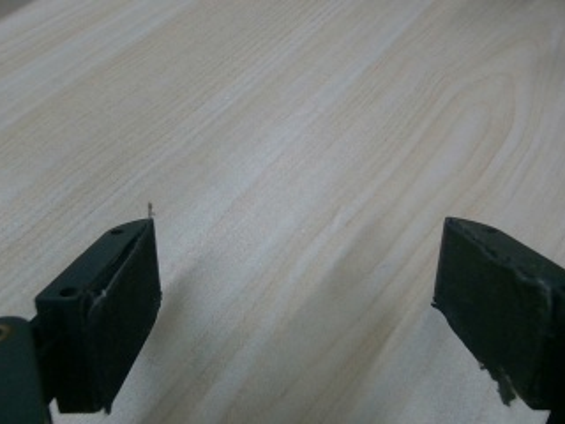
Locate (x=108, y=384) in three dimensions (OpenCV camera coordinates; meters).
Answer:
(-0.031, 0.031, 0.067)

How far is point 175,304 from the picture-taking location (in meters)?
0.112

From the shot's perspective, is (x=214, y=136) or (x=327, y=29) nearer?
(x=214, y=136)

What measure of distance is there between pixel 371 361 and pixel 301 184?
0.060 meters

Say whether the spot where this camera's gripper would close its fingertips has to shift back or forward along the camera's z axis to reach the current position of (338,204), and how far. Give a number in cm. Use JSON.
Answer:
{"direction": "forward", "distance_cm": 1.9}

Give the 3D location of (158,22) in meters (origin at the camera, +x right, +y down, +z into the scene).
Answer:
(-0.054, -0.082, 0.162)

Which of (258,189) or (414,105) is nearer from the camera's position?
(258,189)

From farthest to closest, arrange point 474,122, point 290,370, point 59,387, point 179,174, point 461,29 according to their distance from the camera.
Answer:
point 461,29 → point 474,122 → point 179,174 → point 290,370 → point 59,387

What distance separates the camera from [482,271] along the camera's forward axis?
78mm

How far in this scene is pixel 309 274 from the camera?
0.120 meters

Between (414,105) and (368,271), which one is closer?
(368,271)

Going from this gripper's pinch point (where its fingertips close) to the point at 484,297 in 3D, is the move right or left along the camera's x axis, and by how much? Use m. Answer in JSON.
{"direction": "right", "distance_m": 0.035}

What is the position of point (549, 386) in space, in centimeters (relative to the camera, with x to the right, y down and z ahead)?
(4.4, 2.9, 6.5)

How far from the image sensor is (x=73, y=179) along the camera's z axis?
0.126 m

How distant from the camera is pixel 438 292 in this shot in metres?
0.099

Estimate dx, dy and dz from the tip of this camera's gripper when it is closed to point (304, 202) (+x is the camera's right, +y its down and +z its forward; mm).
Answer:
(2, -11, 17)

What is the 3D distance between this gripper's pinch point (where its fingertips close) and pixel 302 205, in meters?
0.019

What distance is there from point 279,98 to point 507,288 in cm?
10.7

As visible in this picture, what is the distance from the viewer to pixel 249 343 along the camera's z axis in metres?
0.109

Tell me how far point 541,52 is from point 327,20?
0.099 meters

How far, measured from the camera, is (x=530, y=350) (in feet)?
0.217

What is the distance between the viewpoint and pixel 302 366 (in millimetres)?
108

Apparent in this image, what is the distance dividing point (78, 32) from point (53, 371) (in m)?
0.145

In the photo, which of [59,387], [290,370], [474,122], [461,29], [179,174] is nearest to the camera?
[59,387]

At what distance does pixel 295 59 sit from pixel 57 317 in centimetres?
13.5

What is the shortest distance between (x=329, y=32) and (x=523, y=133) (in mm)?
90

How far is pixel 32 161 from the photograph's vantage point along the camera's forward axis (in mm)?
127
